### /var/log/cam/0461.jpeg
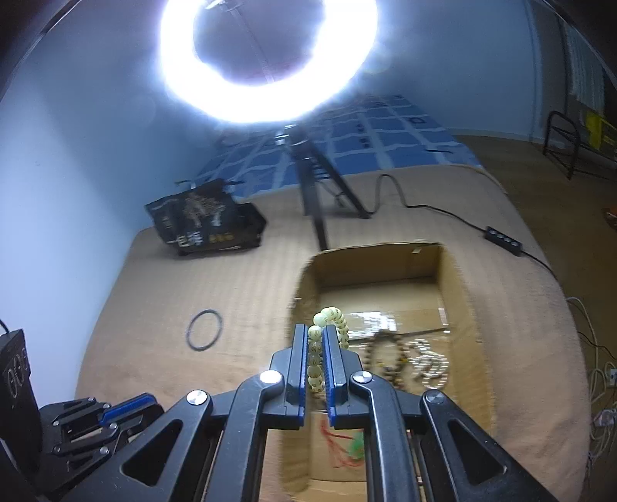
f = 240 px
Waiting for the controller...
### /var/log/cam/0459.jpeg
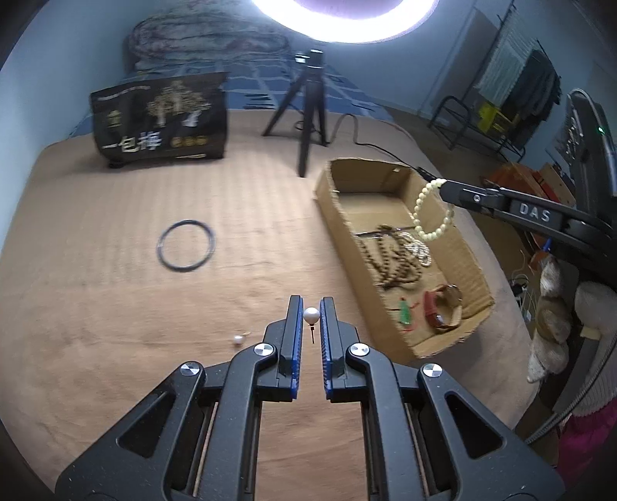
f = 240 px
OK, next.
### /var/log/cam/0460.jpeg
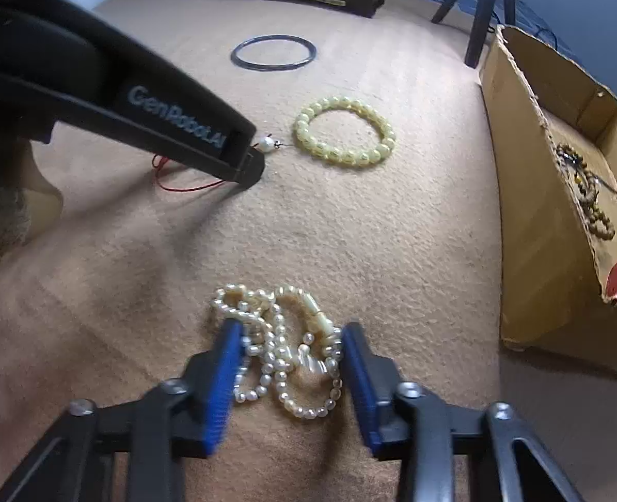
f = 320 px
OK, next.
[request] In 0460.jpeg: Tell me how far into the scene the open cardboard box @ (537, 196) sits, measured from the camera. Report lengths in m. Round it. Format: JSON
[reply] {"estimate_m": 0.11}
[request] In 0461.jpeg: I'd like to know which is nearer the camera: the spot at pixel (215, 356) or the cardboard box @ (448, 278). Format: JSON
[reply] {"estimate": "cardboard box @ (448, 278)"}
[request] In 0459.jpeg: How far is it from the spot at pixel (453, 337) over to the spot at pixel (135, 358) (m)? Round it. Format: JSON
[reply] {"estimate_m": 0.33}
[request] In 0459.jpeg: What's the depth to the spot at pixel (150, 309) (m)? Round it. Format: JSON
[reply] {"estimate_m": 0.20}
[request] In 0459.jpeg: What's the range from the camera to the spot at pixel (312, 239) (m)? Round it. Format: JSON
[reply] {"estimate_m": 0.30}
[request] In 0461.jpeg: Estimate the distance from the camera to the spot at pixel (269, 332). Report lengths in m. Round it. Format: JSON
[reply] {"estimate_m": 0.31}
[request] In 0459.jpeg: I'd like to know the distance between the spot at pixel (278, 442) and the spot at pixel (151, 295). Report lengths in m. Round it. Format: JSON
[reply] {"estimate_m": 0.20}
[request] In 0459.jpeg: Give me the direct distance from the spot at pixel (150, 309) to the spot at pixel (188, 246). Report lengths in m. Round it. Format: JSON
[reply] {"estimate_m": 0.09}
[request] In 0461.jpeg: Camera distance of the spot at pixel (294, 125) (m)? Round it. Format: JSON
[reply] {"estimate_m": 0.27}
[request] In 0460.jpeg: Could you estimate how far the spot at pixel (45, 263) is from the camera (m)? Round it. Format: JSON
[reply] {"estimate_m": 0.13}
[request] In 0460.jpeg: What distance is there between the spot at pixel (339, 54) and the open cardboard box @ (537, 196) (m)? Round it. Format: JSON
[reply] {"estimate_m": 0.21}
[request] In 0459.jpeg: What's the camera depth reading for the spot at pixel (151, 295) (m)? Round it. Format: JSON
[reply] {"estimate_m": 0.21}
